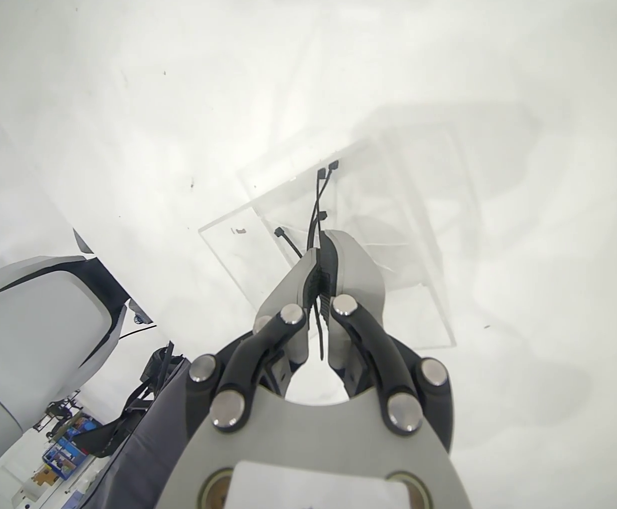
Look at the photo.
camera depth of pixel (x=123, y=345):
232.3 centimeters
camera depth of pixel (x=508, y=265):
11.0 centimeters
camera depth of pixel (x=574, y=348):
11.8 centimeters
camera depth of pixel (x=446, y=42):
7.9 centimeters
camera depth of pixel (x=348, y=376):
8.9 centimeters
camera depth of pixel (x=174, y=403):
65.9 centimeters
